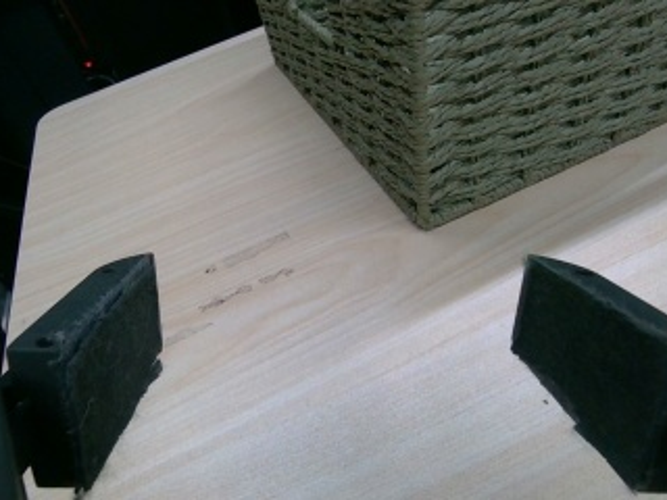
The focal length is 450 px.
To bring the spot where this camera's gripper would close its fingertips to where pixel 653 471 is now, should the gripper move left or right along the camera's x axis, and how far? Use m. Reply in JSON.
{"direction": "right", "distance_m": 0.049}

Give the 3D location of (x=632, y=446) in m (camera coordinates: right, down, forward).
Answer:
(0.048, 0.032, 0.076)

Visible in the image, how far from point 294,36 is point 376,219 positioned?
0.505 ft

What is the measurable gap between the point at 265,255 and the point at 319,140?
0.343ft

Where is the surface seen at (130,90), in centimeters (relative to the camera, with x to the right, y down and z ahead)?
(-20.1, -15.8, 43.1)

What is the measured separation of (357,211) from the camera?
260 mm

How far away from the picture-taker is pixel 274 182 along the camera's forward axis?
29.1cm

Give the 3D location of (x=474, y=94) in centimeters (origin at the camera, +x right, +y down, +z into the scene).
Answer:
(6.0, -6.6, 19.8)

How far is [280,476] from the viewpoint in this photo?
0.561ft

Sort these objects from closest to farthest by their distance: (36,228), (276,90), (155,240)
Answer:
(155,240) < (36,228) < (276,90)

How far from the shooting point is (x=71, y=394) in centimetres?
6.4

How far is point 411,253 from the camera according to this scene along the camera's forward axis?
23.3cm

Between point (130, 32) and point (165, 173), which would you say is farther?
point (130, 32)

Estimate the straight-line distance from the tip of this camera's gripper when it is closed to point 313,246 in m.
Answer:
0.135

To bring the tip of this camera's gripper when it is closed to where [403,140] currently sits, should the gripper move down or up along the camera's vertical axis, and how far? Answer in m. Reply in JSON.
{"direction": "up", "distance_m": 0.059}

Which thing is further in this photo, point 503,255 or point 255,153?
point 255,153

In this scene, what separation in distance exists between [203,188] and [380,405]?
0.627 feet

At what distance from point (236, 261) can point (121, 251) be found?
0.082m

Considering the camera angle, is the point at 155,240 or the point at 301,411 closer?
the point at 301,411

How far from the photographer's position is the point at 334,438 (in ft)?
0.582

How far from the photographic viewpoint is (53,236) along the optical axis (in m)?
0.298

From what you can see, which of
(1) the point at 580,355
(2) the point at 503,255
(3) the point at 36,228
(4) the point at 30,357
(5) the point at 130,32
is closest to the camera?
(4) the point at 30,357

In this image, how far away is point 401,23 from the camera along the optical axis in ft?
0.575

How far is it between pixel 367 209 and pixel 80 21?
4.052 ft

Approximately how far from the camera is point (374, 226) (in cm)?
25.0

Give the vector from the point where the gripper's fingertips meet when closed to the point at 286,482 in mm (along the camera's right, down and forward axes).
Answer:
(-18, 80, 55)

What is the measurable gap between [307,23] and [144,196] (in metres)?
0.157
